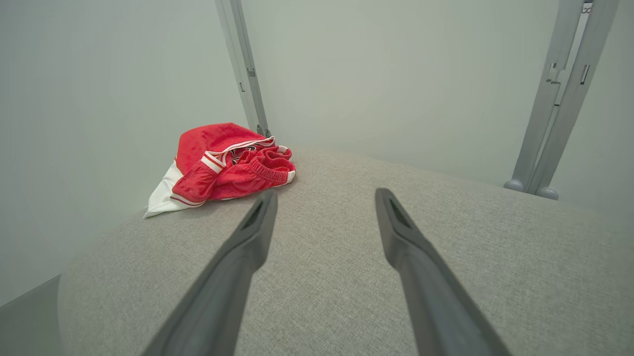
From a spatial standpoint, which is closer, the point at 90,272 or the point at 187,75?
the point at 90,272

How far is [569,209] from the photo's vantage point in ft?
0.967

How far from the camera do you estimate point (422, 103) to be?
650mm

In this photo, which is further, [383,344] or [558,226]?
[558,226]

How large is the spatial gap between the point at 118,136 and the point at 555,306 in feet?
3.245

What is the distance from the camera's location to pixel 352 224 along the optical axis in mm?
302

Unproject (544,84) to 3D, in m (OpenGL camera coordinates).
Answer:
(0.457, 0.185, -0.472)

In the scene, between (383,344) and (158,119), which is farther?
(158,119)

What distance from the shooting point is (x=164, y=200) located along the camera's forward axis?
0.398m

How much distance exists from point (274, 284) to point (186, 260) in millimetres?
125

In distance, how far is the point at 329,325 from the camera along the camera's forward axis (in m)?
0.202

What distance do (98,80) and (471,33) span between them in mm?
961

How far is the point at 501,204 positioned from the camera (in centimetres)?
31.3

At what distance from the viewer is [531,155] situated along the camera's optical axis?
0.537 m

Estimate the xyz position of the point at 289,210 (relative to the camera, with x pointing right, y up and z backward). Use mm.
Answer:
(-38, -49, -344)

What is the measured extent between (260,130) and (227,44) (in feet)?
1.231

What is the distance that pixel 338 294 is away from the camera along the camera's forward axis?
22.4 cm

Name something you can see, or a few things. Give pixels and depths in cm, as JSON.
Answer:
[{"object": "garment", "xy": [223, 165], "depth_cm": 37.4}]
